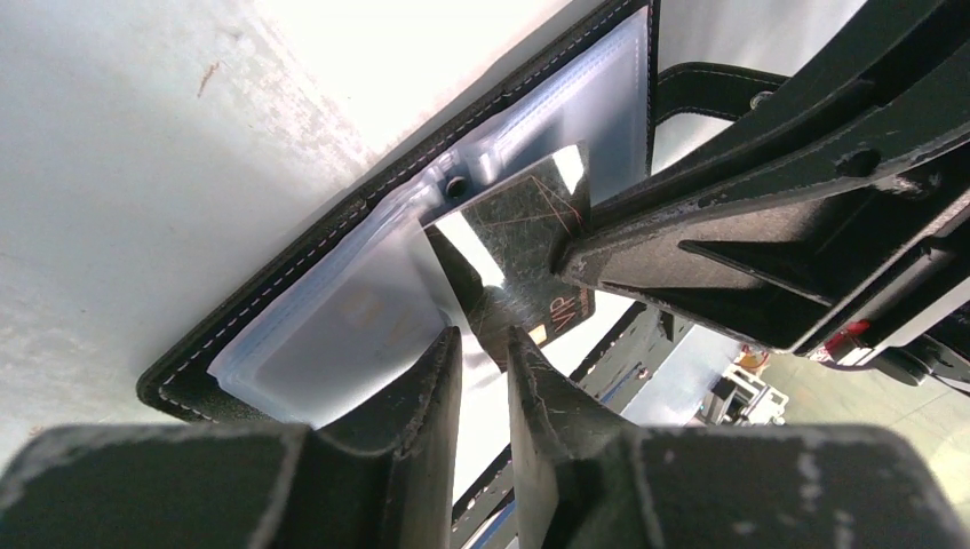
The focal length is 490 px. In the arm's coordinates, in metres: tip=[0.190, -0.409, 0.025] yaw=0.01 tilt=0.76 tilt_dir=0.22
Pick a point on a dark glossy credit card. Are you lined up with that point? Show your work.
Dark glossy credit card: pixel (521, 235)
Going straight down, the gripper lands at: (471, 326)
Gap right in the image ≈ 0.017 m
Gap up in the image ≈ 0.028 m
Image right, in the arm's axes = (cos(yaw), sin(yaw)) = (cos(0.01), sin(0.01)) = (1.000, 0.010)
Image up, in the arm's axes = (-sin(yaw), cos(yaw)) = (-0.010, 1.000)
Move = gap right × image right + gap up × image up = 0.017 × (1.000, 0.010) + 0.028 × (-0.010, 1.000) = (0.017, 0.028) m
New position = tip + move = (0.190, -0.409) + (0.017, 0.028) = (0.207, -0.381) m
Distance to move = √(0.017² + 0.028²) = 0.033 m
Lined up (within 0.02 m)? 0.033 ≥ 0.02, so no
